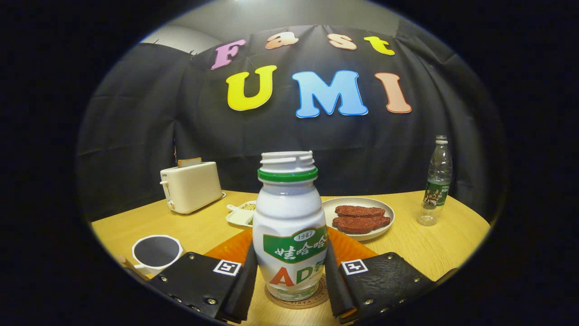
- nearer of the white juice bottle @ (289, 227) and the small white dish @ (241, 214): The white juice bottle
- distance from camera to the cream toaster @ (192, 186): 44 centimetres
- camera-to-point at (231, 64) distance: 69 centimetres
- nearest to cam (the point at (272, 84)|the point at (203, 136)): The point at (272, 84)
